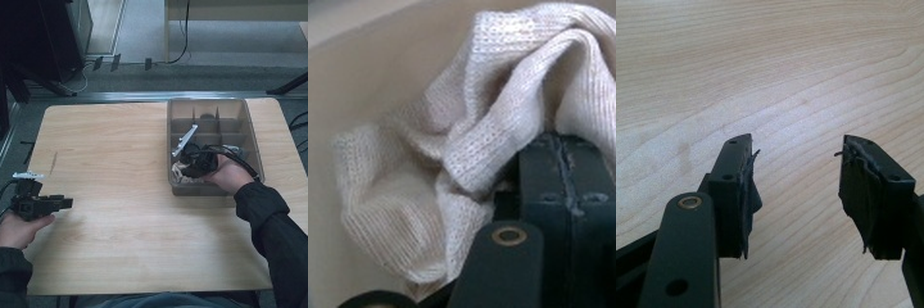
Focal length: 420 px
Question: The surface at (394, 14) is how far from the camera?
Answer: 72 mm

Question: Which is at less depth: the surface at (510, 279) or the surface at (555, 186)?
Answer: the surface at (510, 279)

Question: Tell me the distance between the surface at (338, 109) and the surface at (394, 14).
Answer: 26 mm

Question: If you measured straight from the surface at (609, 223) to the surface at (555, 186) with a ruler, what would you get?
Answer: 13 mm

